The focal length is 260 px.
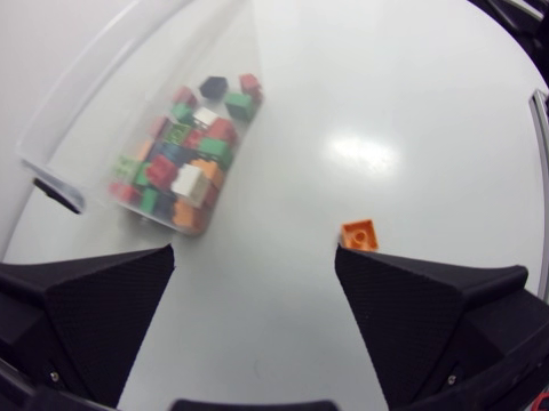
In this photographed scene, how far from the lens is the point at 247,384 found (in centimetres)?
21.9

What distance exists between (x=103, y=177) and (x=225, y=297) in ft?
0.60

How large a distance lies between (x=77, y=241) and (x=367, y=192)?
41.5cm

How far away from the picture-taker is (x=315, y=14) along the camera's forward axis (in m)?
0.42

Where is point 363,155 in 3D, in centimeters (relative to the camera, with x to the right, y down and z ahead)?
(10.6, -5.7, 29.2)

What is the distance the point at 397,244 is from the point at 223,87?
239 mm

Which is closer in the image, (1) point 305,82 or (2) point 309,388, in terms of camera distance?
(2) point 309,388

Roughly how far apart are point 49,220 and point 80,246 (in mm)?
123

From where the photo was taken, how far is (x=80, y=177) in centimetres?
24.0

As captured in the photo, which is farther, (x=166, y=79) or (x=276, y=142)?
(x=276, y=142)

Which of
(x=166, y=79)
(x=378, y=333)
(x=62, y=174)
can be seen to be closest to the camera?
(x=378, y=333)

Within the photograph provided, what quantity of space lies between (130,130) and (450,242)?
30.9cm

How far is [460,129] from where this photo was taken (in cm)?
28.2

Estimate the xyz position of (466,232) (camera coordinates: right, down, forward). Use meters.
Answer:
(0.220, 0.035, 0.237)

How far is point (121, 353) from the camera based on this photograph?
0.199 ft

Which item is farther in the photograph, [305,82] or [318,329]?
[305,82]

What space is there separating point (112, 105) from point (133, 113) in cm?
3.7

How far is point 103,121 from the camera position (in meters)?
0.25

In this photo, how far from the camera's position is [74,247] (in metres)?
0.31

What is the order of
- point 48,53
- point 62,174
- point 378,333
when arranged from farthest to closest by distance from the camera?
point 48,53, point 62,174, point 378,333

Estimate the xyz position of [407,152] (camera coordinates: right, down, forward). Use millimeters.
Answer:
(165, -62, 284)

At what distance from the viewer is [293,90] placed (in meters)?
0.35

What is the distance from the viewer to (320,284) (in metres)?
0.25
